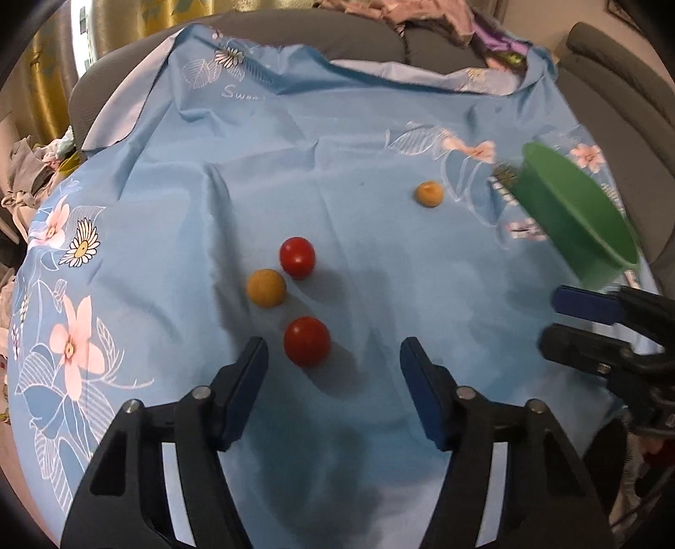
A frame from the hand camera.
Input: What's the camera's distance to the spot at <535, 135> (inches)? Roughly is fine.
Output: Somewhere near 19 inches.
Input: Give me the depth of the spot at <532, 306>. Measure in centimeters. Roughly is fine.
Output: It's 18 centimeters away.
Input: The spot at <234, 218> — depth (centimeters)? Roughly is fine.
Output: It's roughly 21 centimeters from the lens.
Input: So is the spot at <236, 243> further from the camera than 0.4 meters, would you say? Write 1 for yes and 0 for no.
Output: 0
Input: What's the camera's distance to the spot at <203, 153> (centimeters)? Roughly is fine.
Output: Somewhere near 25 centimeters.
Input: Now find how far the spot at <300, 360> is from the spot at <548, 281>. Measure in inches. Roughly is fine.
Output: About 9 inches, straight-line.
